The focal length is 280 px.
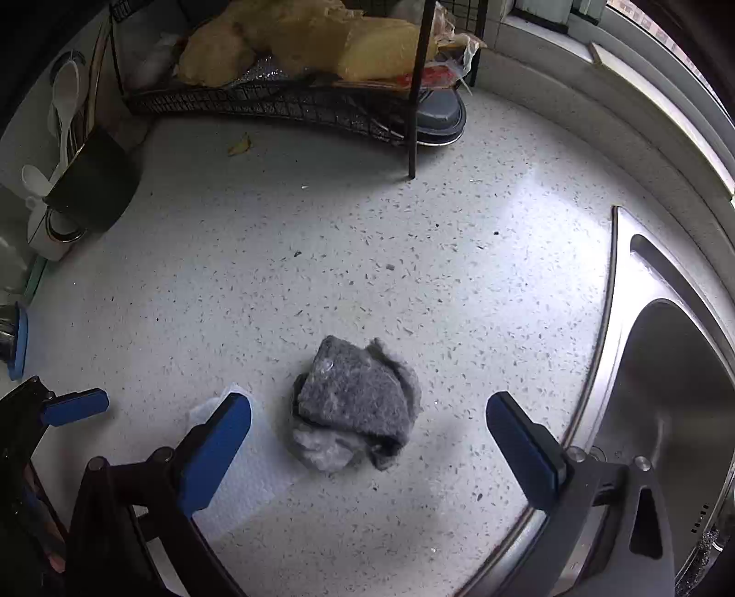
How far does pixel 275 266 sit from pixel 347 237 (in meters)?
0.042

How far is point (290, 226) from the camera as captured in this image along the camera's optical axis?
152 millimetres

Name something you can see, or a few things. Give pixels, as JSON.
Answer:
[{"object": "black wire rack", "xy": [275, 100]}, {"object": "steel sink", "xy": [666, 390]}]

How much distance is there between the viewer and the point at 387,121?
126 mm

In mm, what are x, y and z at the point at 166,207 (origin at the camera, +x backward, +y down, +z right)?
(-169, -84, -162)

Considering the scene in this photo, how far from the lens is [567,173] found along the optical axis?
15.0cm

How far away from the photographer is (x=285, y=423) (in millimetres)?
127

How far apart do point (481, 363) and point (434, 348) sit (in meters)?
0.025

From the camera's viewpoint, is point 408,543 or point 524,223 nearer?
point 408,543

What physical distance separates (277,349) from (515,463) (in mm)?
118

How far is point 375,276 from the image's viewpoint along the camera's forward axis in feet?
0.463

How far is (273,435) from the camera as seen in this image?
0.412 feet

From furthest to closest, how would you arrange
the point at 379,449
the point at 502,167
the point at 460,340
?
the point at 502,167, the point at 460,340, the point at 379,449

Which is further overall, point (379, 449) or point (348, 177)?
point (348, 177)

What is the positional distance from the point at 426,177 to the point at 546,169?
9.4cm

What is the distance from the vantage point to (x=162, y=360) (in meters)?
0.139

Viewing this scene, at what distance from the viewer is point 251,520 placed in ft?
0.373

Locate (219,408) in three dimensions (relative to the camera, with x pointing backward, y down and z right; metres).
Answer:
(-0.094, 0.037, -0.058)
